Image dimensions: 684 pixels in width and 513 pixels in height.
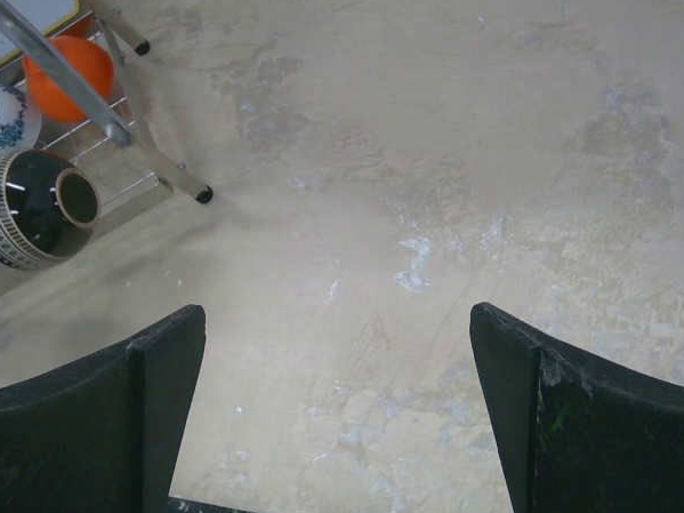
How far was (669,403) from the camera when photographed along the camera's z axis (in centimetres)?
6.4

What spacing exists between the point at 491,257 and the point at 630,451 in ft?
1.32

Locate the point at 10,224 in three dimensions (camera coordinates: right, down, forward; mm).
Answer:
(-264, -26, 352)

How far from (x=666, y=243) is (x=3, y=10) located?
1.927ft

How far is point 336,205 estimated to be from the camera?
0.51 metres

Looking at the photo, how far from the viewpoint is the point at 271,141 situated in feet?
1.80

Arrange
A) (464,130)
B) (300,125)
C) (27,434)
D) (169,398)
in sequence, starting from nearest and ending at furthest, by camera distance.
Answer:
1. (27,434)
2. (169,398)
3. (464,130)
4. (300,125)

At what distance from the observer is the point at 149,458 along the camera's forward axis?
0.11 metres

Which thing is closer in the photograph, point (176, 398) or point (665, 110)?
point (176, 398)

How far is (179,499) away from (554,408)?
50.2 centimetres

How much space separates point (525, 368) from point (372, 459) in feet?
1.22

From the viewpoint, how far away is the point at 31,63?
531 mm

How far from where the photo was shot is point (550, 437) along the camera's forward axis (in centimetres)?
9.1

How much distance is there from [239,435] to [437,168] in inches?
14.00

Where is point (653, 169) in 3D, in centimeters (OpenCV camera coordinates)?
(30.5, -8.5, 43.7)

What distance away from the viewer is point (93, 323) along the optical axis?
542 mm

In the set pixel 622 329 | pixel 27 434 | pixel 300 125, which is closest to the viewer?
pixel 27 434

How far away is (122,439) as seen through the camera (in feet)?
0.31

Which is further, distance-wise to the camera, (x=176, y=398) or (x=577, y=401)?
(x=176, y=398)

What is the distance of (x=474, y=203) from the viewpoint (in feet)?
1.54

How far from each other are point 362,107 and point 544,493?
0.49 meters

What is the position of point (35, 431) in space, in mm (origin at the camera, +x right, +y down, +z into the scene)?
(-48, 27, 69)

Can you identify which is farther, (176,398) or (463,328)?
(463,328)
